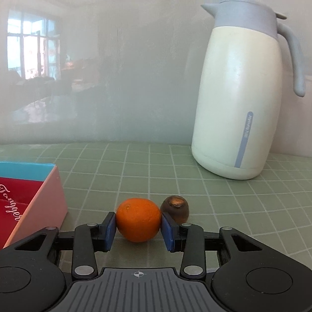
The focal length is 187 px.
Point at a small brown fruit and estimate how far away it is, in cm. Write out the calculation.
Position in the image: (175, 208)
Endpoints: (164, 199), (188, 216)
Span in pixels = √((188 - 164)² + (216 - 199)²) = 29 px
Actual span ≈ 2.7 cm
Distance = focal length · actual span / span in pixels = 187 · 2.7 / 29 = 17.4 cm
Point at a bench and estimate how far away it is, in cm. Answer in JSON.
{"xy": [251, 214], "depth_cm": 18.5}
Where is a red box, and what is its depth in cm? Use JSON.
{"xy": [2, 196], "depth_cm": 18.6}
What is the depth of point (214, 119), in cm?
21.9
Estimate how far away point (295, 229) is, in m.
0.157
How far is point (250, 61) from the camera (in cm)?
16.3
